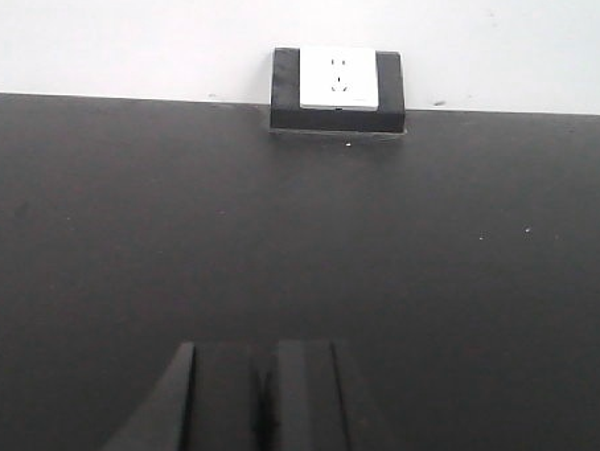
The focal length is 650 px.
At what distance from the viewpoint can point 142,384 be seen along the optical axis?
13.99 inches

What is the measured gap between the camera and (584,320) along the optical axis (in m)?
0.436

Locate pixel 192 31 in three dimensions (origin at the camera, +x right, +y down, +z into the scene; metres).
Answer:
(-0.124, -0.225, 0.750)

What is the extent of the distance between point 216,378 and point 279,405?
13 millimetres

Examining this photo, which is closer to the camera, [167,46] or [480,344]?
[480,344]

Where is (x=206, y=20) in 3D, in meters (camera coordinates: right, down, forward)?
(-0.107, -0.235, 0.745)

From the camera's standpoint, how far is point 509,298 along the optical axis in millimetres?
453

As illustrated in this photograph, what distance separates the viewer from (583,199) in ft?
1.969

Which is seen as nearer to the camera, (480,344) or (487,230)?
(480,344)

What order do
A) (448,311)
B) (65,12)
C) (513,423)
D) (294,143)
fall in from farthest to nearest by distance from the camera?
1. (65,12)
2. (294,143)
3. (448,311)
4. (513,423)

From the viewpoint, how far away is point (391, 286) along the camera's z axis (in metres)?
0.456

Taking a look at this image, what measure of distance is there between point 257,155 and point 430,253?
0.735 feet

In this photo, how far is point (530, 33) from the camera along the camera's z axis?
2.525ft

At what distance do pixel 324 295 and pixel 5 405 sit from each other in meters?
0.205

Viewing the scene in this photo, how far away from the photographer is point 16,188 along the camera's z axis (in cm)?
55.2

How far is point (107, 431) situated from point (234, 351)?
0.792 ft

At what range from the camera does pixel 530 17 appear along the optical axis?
76.1 cm

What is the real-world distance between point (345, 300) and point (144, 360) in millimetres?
139

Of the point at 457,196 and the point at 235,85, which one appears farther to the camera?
the point at 235,85

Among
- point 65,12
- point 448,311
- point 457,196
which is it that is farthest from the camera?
point 65,12

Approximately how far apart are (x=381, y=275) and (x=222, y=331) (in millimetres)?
128

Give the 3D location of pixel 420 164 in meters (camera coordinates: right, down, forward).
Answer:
(0.119, -0.060, 0.652)

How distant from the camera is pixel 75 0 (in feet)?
2.377
